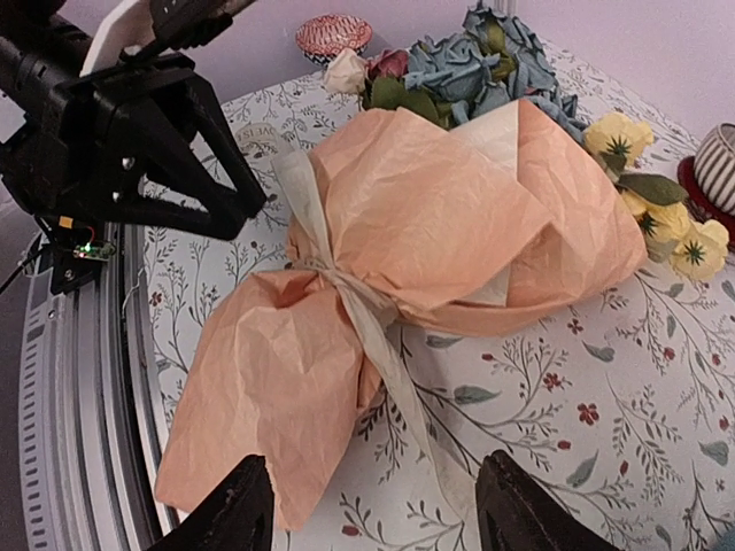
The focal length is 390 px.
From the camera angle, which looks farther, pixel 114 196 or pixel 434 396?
pixel 434 396

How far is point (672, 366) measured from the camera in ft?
0.773

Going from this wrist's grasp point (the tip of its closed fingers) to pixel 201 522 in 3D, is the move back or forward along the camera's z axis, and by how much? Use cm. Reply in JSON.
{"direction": "back", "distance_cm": 3.4}

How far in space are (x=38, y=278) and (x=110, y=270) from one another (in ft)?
0.418

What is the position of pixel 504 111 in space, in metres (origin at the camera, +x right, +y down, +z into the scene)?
(0.078, -0.093, 0.204)

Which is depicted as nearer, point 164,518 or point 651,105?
point 164,518

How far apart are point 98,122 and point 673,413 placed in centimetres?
38.9

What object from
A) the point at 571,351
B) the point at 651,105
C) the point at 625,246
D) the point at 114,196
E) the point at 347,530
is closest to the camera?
the point at 114,196

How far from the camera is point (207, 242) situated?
1.149 feet

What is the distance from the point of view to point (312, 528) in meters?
0.205

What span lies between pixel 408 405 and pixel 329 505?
85 millimetres

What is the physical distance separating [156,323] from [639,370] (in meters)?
0.392

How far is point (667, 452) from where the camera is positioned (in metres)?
0.200

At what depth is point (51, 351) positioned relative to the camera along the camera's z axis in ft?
0.951

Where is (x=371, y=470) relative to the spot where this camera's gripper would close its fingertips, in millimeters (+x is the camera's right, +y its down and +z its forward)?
(0, 72, 132)

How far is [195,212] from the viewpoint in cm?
17.5

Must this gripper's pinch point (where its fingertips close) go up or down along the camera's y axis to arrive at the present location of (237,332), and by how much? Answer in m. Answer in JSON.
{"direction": "up", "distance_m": 0.022}

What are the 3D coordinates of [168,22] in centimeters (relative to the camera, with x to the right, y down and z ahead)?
(-8.0, -10.0, 12.0)

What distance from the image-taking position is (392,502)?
0.212m

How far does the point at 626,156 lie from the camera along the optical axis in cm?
26.6

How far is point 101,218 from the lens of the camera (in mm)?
163

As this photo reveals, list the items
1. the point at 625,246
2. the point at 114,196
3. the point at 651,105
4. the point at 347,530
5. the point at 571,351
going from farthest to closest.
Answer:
the point at 651,105 > the point at 571,351 > the point at 625,246 > the point at 347,530 > the point at 114,196

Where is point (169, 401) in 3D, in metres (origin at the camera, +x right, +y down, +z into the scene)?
(-0.152, 0.097, 0.260)

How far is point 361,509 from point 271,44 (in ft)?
2.052

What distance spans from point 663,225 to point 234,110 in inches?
20.71

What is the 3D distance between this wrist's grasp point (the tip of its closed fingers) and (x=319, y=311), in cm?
11.7
